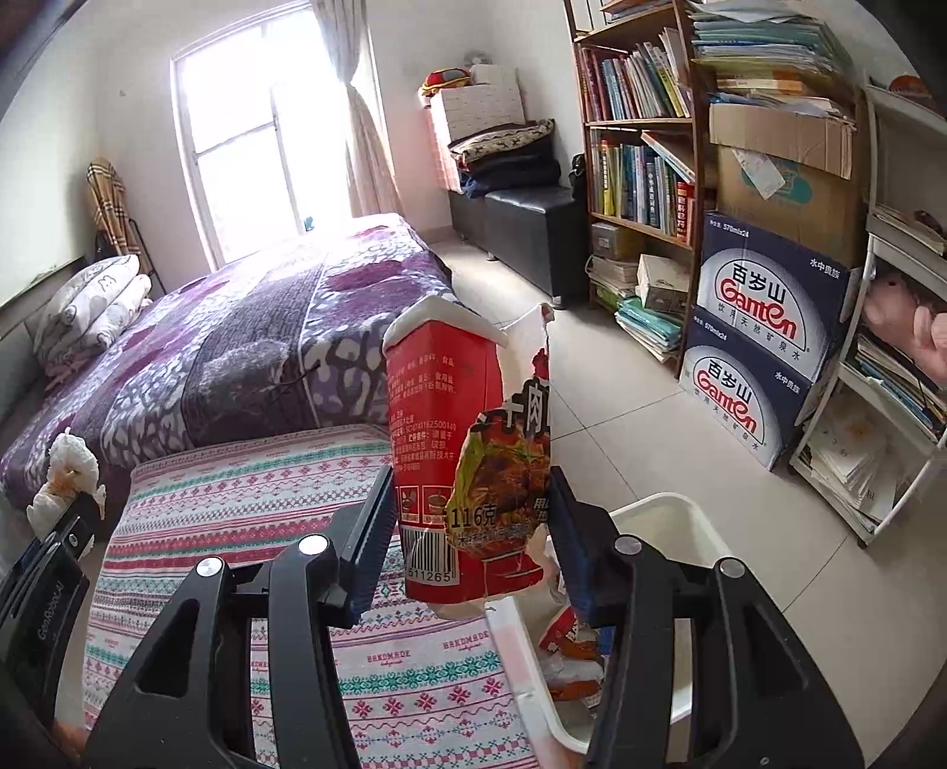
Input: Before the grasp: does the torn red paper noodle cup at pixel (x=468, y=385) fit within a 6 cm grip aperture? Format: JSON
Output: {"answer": true}
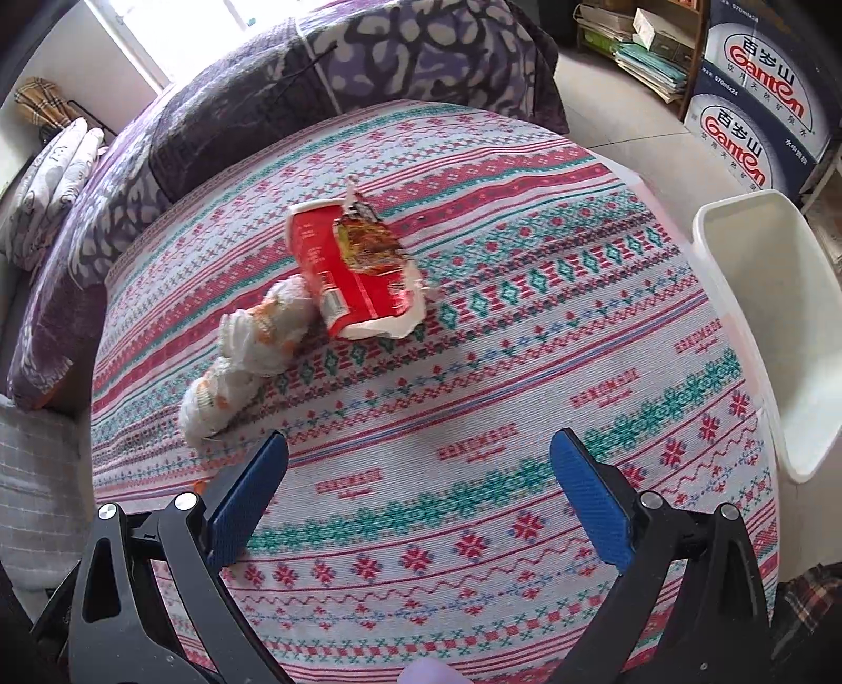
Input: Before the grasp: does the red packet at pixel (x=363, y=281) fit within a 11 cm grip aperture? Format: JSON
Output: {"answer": true}
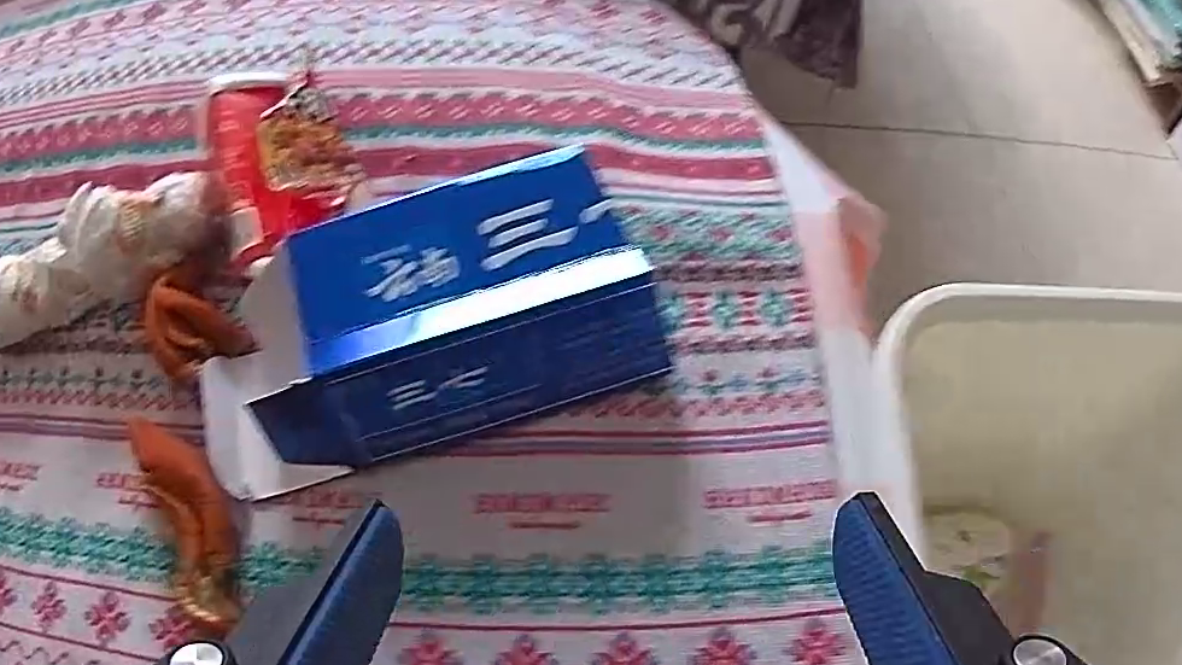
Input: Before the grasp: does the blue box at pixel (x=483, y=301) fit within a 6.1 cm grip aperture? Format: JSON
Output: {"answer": false}
